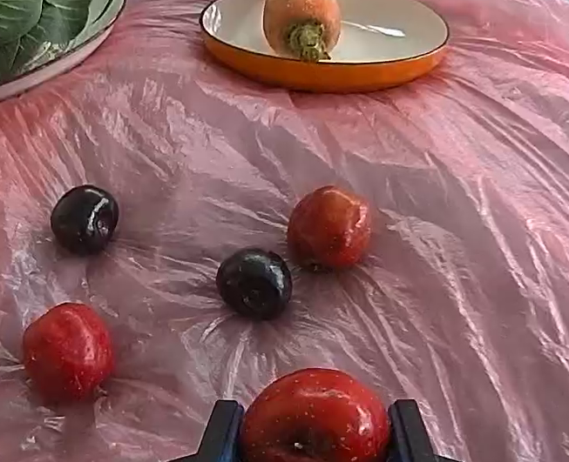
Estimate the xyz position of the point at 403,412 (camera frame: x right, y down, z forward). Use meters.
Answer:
(0.025, 0.038, 0.107)

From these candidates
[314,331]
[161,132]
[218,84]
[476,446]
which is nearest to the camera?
[476,446]

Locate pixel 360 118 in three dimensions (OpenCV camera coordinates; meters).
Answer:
(0.039, -0.059, 0.275)

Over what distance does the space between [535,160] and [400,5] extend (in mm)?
195

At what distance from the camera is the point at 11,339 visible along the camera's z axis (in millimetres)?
175

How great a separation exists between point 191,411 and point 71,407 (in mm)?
41

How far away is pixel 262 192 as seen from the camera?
0.234 m

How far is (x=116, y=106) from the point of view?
0.273m

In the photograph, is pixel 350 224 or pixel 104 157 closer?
pixel 350 224

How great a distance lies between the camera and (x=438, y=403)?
16.6cm

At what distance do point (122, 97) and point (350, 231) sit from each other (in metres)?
0.158

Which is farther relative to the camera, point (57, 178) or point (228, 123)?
point (228, 123)

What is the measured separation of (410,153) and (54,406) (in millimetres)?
180

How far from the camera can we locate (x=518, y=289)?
0.189 m

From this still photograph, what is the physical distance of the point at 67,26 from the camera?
1.034 ft

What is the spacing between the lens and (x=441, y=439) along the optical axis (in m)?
0.157

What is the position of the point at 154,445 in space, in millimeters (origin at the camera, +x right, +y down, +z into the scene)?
(-41, 66, 152)

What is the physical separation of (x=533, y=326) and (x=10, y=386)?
0.621ft

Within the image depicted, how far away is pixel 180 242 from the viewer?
0.216 m

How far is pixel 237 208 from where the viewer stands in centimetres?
22.8

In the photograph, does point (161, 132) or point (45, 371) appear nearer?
point (45, 371)

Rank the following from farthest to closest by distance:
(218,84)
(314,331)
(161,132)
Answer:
(218,84), (161,132), (314,331)

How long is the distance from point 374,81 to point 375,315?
165 millimetres
